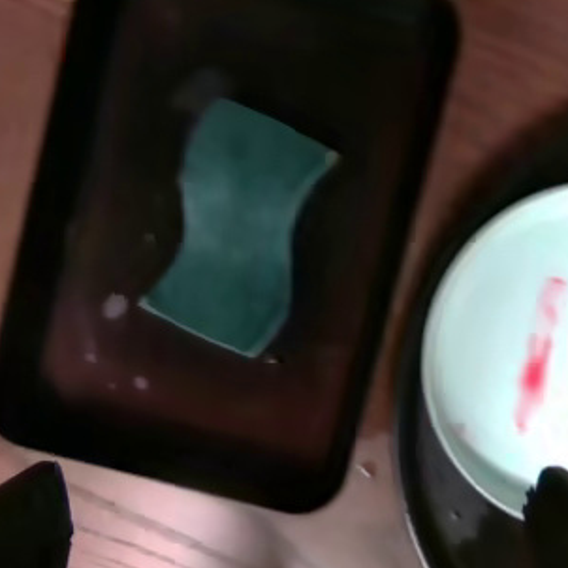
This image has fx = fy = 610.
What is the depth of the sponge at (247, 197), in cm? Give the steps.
Actual size ≈ 11.4 cm
Opposite edges: (202, 337), (273, 118)
Size in the image = √((273 - 202)² + (337 - 118)²) = 230 px
Distance = focal length × actual size / size in the image = 610 × 11.4 / 230 = 30.2 cm
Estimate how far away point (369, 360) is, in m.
0.339
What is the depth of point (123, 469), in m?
0.338
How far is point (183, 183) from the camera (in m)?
0.313
